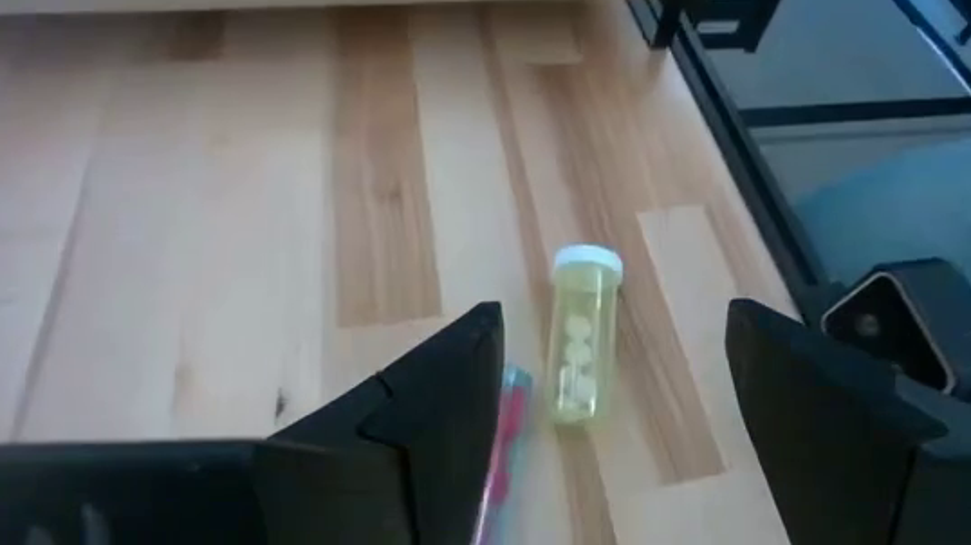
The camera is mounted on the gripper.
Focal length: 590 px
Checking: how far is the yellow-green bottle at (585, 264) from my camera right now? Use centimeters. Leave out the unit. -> 21.3
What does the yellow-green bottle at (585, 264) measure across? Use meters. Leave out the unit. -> 0.024
